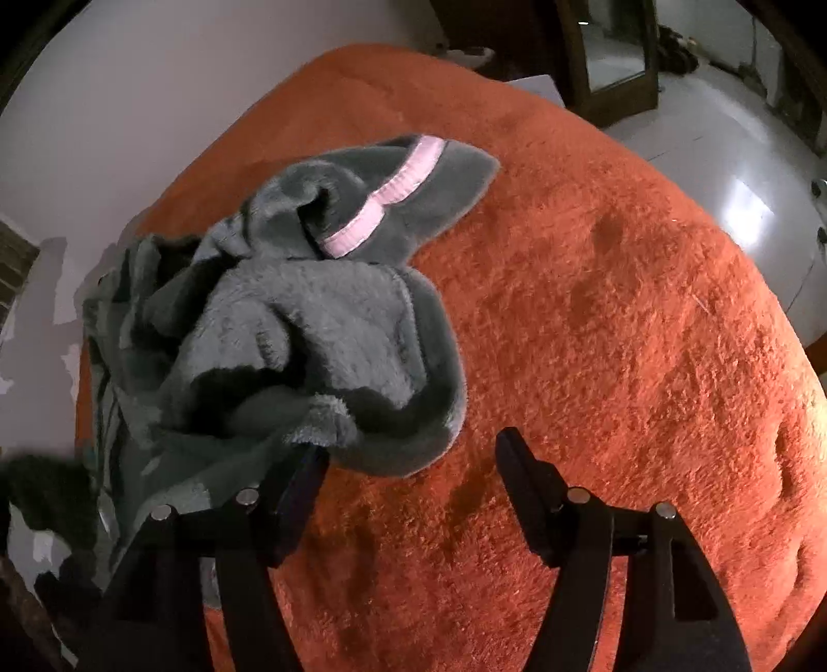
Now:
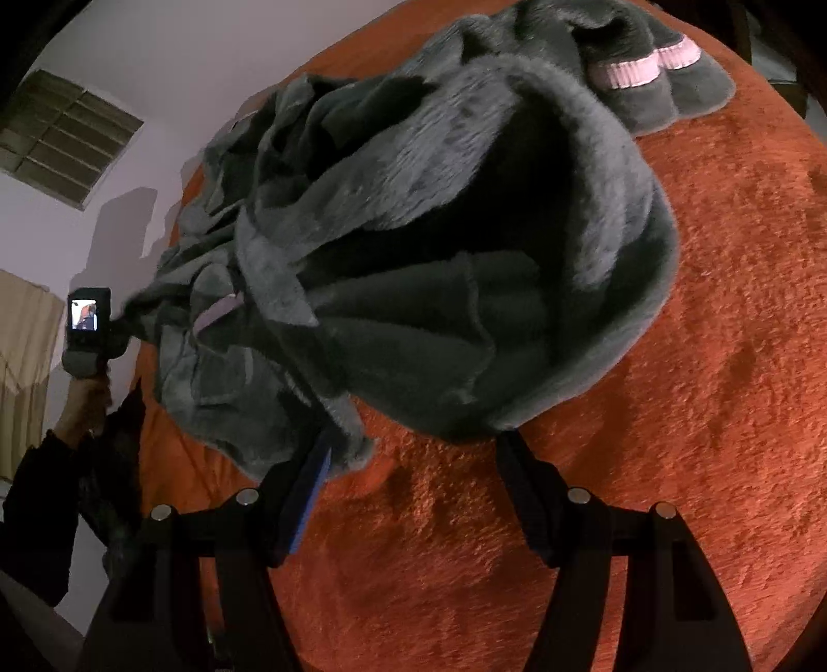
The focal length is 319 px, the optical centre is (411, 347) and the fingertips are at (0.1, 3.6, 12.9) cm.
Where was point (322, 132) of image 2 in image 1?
[155, 327]
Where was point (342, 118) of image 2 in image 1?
[161, 320]
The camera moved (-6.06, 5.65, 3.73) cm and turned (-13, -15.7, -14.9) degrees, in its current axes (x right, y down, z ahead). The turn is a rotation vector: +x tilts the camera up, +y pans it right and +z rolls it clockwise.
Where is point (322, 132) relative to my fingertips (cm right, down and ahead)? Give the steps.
In image 1: (155, 327)
Lens distortion: too large to triangulate
Depth by eye ≈ 19.4 cm
Right of the camera ≈ -6.7 cm
Down from the camera ≈ -16.2 cm
From the fingertips = (right, down, depth) - fingertips = (-6.7, -16.2, 19.4) - (0.1, 3.6, 12.9) = (-6.8, -19.8, 6.5) cm
If I closed now, would that point be between the fingertips? no
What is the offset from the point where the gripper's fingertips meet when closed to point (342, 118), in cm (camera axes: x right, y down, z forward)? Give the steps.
In image 1: (161, 320)
Lens distortion: too large to triangulate
Depth by eye ≈ 16.8 cm
Right of the camera ≈ -4.6 cm
Down from the camera ≈ -15.2 cm
From the fingertips = (right, down, depth) - fingertips = (-4.6, -15.2, 16.8) - (0.1, 3.6, 12.9) = (-4.7, -18.8, 3.9) cm
If I closed now, would that point be between the fingertips? no
